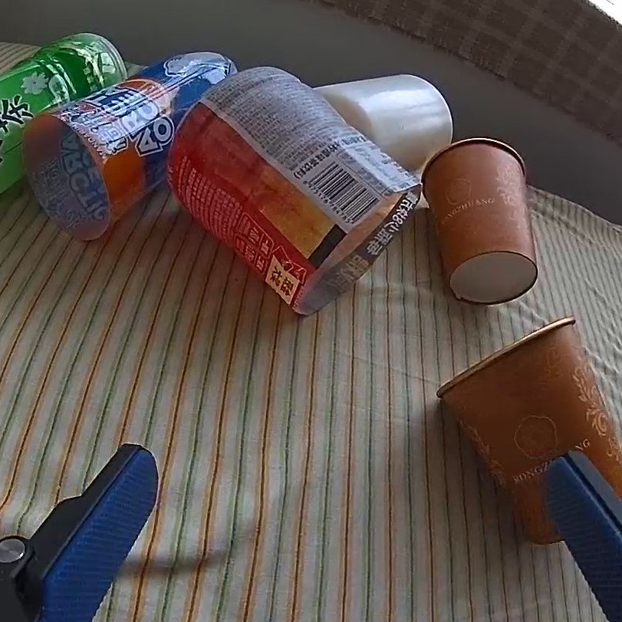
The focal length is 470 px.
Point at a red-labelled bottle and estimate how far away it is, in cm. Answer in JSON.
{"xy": [284, 179], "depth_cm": 17.3}
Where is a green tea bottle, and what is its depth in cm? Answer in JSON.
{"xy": [14, 116], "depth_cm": 16.2}
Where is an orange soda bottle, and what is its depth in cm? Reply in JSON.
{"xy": [108, 156], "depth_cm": 16.4}
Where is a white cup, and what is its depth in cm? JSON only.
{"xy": [390, 116], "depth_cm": 24.4}
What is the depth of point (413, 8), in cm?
37.1
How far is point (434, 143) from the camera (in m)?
0.277
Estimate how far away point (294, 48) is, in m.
0.402
